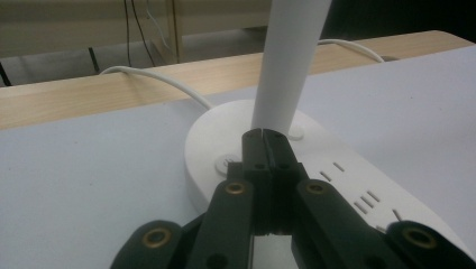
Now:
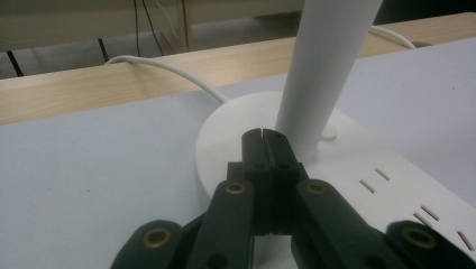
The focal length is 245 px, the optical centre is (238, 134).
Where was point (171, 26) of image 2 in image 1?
[161, 36]
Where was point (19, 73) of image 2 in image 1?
[6, 80]
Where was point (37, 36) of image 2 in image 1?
[27, 44]
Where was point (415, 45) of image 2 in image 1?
[384, 59]
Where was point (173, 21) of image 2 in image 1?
[164, 32]
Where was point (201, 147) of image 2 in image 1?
[189, 145]
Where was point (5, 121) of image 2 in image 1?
[8, 125]
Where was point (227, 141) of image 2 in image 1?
[211, 141]
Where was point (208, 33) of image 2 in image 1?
[198, 43]
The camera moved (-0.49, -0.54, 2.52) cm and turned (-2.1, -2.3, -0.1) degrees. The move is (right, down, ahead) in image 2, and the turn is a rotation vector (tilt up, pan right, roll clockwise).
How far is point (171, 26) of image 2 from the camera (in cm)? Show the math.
In image 1: (161, 36)
Lens distortion: small
Corrected for the turn = (161, 36) rotated by (2.1, 2.3, 0.1) degrees = (171, 27)
Parallax in y = 27 − 26 = 1 px, too small to triangulate
Estimated depth ≈ 119.1 cm
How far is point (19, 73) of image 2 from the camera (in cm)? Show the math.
In image 1: (6, 80)
Lens distortion: small
Corrected for the turn = (6, 80) rotated by (2.1, 2.3, 0.1) degrees = (22, 72)
Parallax in x = 22 − 19 = 3 px, too small to triangulate
Estimated depth ≈ 138.5 cm
